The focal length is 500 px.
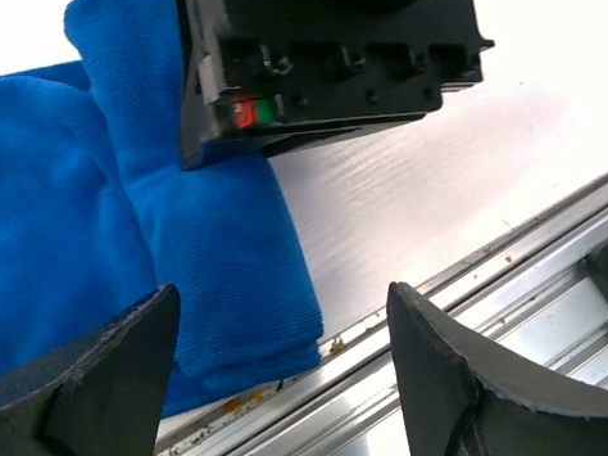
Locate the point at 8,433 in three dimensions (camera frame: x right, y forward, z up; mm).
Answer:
(-37, 64, -26)

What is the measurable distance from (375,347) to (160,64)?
14.3cm

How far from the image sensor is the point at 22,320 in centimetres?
20.1

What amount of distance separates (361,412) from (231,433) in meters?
0.054

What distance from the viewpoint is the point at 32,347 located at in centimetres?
20.0

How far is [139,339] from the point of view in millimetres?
113

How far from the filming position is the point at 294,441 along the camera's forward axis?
20.3cm

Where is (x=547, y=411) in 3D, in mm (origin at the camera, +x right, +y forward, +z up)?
(30, 61, -22)

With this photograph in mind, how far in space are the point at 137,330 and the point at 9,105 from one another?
0.161m

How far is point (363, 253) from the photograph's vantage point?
22.8 centimetres

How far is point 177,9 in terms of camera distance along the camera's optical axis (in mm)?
148

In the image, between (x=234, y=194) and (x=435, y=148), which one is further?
(x=435, y=148)

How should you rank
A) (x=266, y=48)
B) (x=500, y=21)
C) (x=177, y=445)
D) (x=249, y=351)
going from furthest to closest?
(x=500, y=21) → (x=177, y=445) → (x=249, y=351) → (x=266, y=48)

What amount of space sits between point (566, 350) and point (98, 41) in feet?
0.752

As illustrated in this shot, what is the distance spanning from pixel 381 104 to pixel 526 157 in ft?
0.529

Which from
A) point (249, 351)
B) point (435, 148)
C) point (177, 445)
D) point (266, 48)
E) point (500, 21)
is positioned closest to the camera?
point (266, 48)

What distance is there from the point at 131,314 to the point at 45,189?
0.122 metres

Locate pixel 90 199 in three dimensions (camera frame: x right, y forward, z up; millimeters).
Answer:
(-93, 216, 12)

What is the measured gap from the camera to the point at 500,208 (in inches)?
9.36

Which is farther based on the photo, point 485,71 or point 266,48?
point 485,71

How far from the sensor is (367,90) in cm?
11.0

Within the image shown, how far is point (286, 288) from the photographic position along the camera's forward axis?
0.170 metres

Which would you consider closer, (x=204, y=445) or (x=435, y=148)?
(x=204, y=445)
